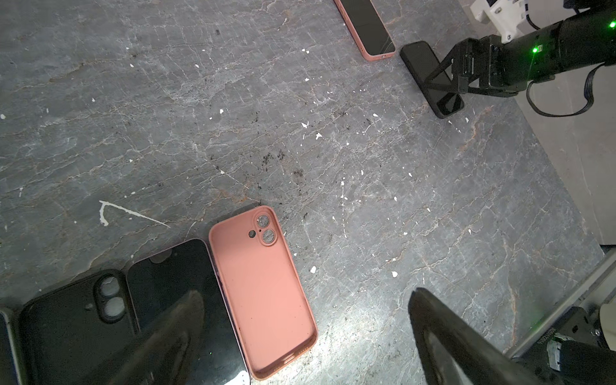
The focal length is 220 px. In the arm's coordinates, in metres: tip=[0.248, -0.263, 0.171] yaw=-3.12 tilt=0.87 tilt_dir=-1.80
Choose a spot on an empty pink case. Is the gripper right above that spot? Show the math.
Empty pink case: at (263, 286)
Where the gripper would land: (267, 286)
Gap right in the image ~ -0.004 m
Gap up in the image ~ 0.000 m
Image right, in the arm's axes = (cos(yaw), sin(yaw)) = (cos(-3.12), sin(-3.12)) = (-1.000, -0.022)
Image up, in the arm's axes = (-sin(yaw), cos(yaw)) = (0.022, -1.000)
Move = gap right * image right + gap up * image up = -0.004 * (-1.000, -0.022) + 0.000 * (0.022, -1.000) = (0.004, 0.000) m
Target = tip + move = (0.248, -0.263) + (0.004, 0.000) = (0.252, -0.263) m
Length of the move = sqrt(0.004**2 + 0.000**2) = 0.004 m
Lined up (within 0.02 m)? 0.004 < 0.02, so yes
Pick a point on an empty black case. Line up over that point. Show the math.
Empty black case: at (76, 327)
Where the gripper would land: (267, 286)
Gap right in the image ~ -0.160 m
Gap up in the image ~ -0.028 m
Image right, in the arm's axes = (cos(yaw), sin(yaw)) = (cos(-3.12), sin(-3.12)) = (-1.000, -0.022)
Image up, in the arm's axes = (-sin(yaw), cos(yaw)) = (0.022, -1.000)
Move = gap right * image right + gap up * image up = -0.160 * (-1.000, -0.022) + (-0.028) * (0.022, -1.000) = (0.159, 0.032) m
Target = tip + move = (0.248, -0.263) + (0.159, 0.032) = (0.407, -0.231) m
Length of the move = sqrt(0.159**2 + 0.032**2) = 0.162 m
Lined up before moving (within 0.02 m)? 0.162 >= 0.02, so no
